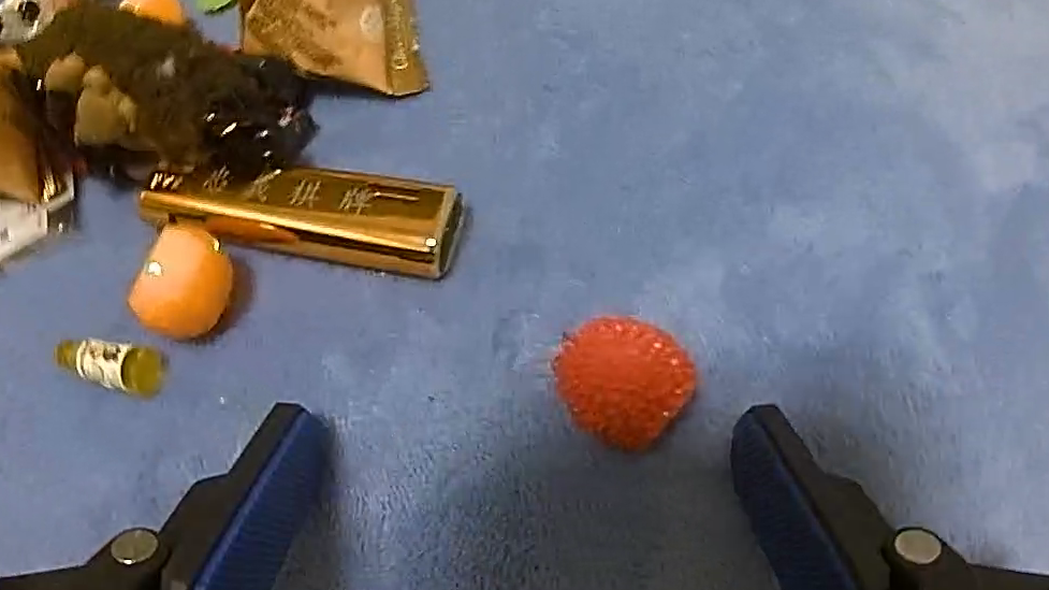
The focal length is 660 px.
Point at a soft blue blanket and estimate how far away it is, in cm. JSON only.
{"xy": [857, 132], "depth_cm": 14.8}
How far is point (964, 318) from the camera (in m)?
0.117
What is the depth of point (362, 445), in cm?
11.6
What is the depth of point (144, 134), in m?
0.136
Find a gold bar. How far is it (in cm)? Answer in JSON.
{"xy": [305, 215], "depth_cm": 13.6}
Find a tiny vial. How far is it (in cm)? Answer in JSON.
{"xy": [112, 361], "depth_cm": 11.7}
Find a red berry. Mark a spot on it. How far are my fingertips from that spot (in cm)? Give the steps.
Where the fingertips would meet: pixel (528, 411), depth ~ 12.9 cm
Red berry: pixel (627, 382), depth ~ 10.8 cm
Ahead = object depth - fingertip depth = 10.8 - 12.9 = -2.1 cm
Right of the fingertips ~ 1.6 cm
Down from the fingertips ~ -1.1 cm
Total distance = sqrt(ahead**2 + right**2 + down**2) = sqrt((-2.1)**2 + 1.6**2 + (-1.1)**2) = 2.9 cm
